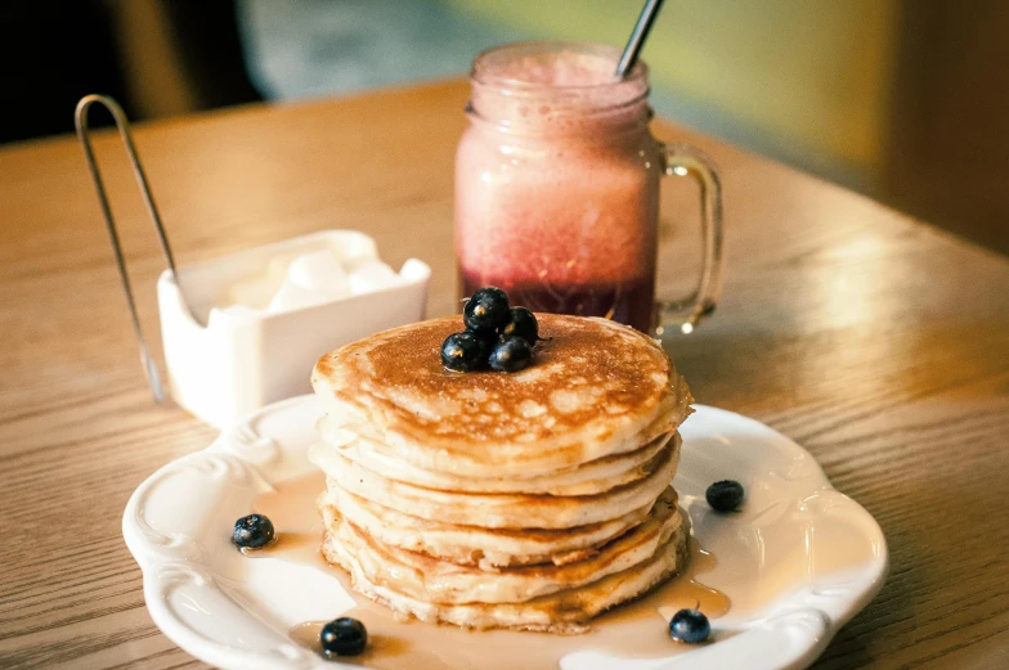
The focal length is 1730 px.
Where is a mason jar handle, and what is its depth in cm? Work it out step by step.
Pixel: (709, 235)
Endpoints: (693, 331), (699, 149)
Size in pixels = sqrt((699 - 693)**2 + (331 - 149)**2) = 182 px
Actual size ~ 7.2 cm
Depth = focal length * actual size / size in pixels = 1730 * 7.2 / 182 = 68.4 cm
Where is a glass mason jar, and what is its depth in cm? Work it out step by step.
Pixel: (572, 187)
Endpoints: (497, 48), (646, 331)
Size in pixels = sqrt((646 - 497)**2 + (331 - 48)**2) = 320 px
Actual size ~ 12.0 cm
Depth = focal length * actual size / size in pixels = 1730 * 12.0 / 320 = 64.9 cm
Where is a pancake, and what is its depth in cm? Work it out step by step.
Pixel: (502, 473)
Endpoints: (309, 455), (675, 473)
Size in pixels = sqrt((675 - 309)**2 + (473 - 455)**2) = 366 px
Actual size ~ 11.1 cm
Depth = focal length * actual size / size in pixels = 1730 * 11.1 / 366 = 52.5 cm
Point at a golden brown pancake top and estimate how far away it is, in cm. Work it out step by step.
Pixel: (496, 401)
Endpoints: (313, 383), (676, 378)
Size in pixels = sqrt((676 - 313)**2 + (383 - 378)**2) = 363 px
Actual size ~ 11.2 cm
Depth = focal length * actual size / size in pixels = 1730 * 11.2 / 363 = 53.4 cm
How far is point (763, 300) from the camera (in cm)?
74.1
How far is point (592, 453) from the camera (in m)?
0.512
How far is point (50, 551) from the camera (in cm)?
56.3
